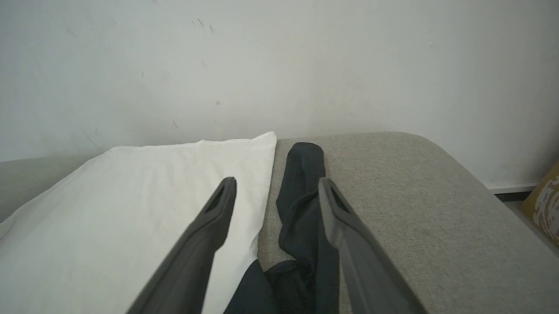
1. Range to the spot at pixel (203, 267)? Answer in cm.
Maybe 7 cm.
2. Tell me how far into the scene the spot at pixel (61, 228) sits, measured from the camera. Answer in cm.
Looks like 25 cm.
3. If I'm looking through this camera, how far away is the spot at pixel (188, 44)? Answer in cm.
Looks like 43 cm.
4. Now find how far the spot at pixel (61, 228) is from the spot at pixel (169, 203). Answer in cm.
Best guess: 13 cm.
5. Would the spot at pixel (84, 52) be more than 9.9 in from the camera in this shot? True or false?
true
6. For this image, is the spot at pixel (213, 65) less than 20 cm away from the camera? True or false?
false
